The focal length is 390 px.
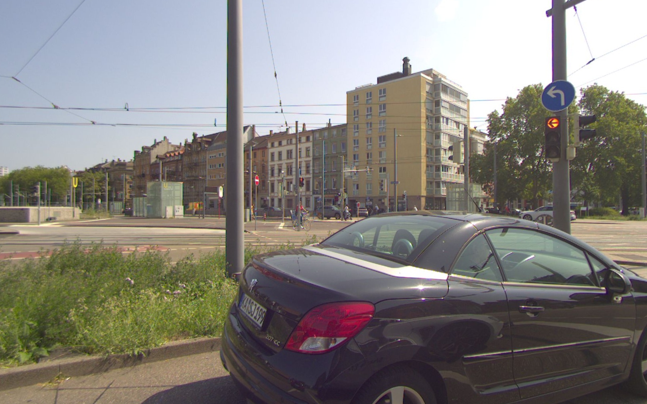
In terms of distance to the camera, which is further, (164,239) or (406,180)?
(406,180)

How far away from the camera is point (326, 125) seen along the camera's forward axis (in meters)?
78.9

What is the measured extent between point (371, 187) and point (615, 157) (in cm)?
3572

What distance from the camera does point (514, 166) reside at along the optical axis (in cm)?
6294

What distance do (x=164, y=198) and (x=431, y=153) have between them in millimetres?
44411

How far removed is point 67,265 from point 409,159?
6364 cm

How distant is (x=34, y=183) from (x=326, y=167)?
5316 centimetres

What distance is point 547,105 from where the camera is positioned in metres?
8.06

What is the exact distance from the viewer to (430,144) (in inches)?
2701

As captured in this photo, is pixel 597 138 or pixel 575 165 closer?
pixel 597 138

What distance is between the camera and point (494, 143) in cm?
6400

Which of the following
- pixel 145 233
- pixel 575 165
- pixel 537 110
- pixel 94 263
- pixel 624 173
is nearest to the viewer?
pixel 94 263

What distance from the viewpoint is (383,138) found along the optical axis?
69.9 metres

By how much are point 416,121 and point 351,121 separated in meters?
13.7

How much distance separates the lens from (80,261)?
6.08 metres

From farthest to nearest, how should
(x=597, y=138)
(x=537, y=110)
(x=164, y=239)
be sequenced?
(x=597, y=138) → (x=164, y=239) → (x=537, y=110)

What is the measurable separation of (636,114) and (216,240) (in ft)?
270

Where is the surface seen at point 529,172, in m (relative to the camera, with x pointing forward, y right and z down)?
(60.97, 31.53, -4.39)

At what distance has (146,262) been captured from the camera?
6.16 metres

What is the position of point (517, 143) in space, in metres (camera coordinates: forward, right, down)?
(62.69, 30.62, -8.96)

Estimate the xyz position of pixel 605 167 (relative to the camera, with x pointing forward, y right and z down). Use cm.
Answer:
(5920, 4178, -491)

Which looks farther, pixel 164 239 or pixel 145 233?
pixel 145 233

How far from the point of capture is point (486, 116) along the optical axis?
67391mm
